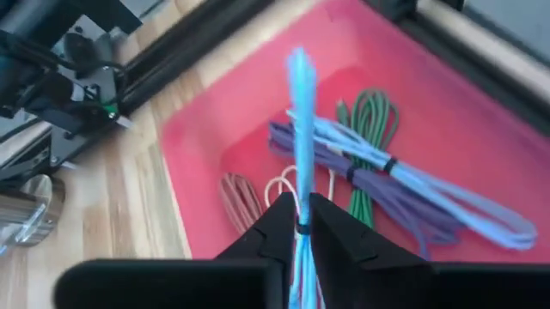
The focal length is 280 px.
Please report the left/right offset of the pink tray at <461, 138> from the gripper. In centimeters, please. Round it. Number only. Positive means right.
11
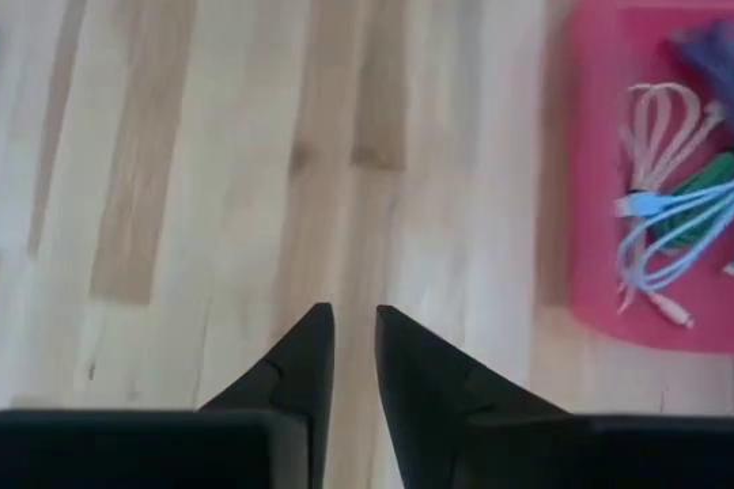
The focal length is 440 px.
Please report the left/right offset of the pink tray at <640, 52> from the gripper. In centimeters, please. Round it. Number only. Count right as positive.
22
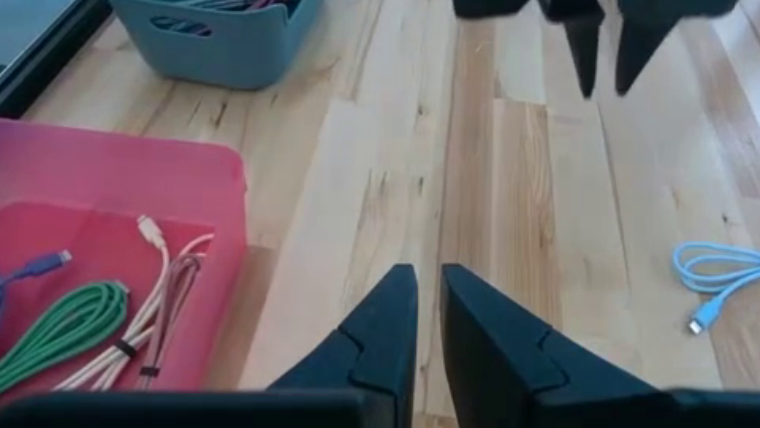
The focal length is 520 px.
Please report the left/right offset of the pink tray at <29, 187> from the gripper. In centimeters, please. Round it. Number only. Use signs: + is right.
-24
